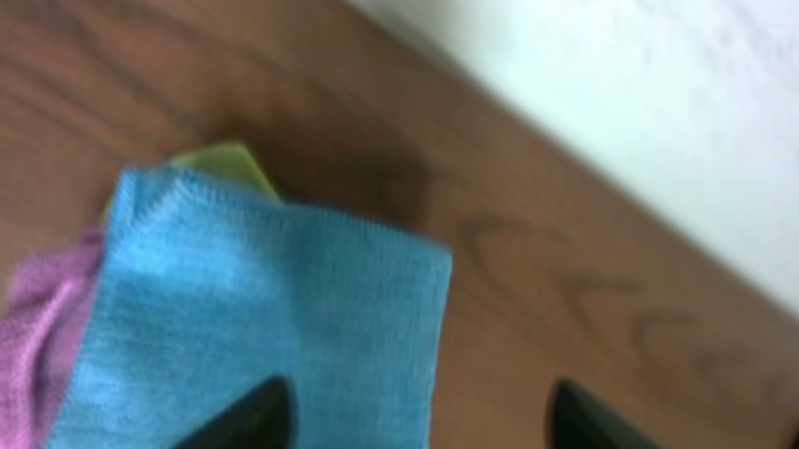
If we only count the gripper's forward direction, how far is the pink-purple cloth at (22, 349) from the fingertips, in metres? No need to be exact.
0.05 m in the pointing direction.
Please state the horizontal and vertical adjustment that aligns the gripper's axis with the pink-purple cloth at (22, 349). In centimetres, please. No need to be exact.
Go 14 cm to the left and 3 cm down.
